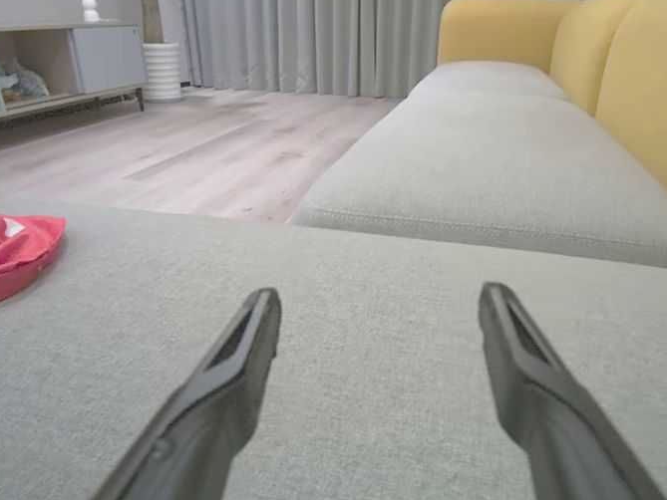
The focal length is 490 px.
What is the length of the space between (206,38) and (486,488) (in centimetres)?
428.1

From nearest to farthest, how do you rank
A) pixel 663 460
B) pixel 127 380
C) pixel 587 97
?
pixel 663 460 < pixel 127 380 < pixel 587 97

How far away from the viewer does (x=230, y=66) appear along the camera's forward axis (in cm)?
400.1

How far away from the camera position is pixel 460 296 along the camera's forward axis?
1.151 ft

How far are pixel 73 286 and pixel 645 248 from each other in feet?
1.965

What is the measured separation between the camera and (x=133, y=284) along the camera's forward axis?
0.378 metres

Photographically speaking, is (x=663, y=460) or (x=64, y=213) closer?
(x=663, y=460)

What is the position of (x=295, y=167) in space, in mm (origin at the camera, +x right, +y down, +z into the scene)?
(-153, -337, 2062)

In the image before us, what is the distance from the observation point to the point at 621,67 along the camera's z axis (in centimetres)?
123.8

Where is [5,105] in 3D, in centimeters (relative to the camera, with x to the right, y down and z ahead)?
(-147.7, -65.4, 233.0)

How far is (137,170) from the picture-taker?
2038 mm

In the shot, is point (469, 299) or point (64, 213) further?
point (64, 213)

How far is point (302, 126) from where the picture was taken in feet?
9.054

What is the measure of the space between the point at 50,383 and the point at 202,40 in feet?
13.656

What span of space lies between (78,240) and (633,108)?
114.0 centimetres

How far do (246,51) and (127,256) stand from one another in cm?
385.8

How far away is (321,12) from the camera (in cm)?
366.3

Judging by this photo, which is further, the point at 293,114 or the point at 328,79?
the point at 328,79

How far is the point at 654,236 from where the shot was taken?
57.3 centimetres

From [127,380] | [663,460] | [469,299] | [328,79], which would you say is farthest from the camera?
[328,79]

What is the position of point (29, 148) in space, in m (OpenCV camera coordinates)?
(-1.379, -0.458, 2.345)

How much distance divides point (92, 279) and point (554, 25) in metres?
2.731

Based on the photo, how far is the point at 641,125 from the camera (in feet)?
3.257
